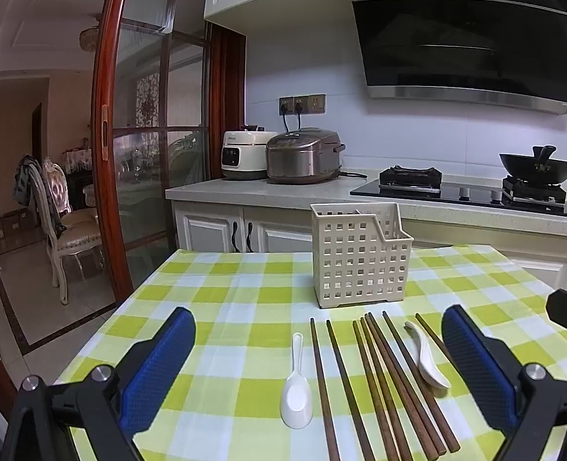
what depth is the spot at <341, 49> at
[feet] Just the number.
4.0

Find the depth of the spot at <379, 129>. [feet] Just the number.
4.1

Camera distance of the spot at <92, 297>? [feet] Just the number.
6.3

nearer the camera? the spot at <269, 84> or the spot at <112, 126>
spot at <112, 126>

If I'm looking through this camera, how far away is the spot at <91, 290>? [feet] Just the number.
6.7

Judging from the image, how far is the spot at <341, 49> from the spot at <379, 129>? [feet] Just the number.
1.5

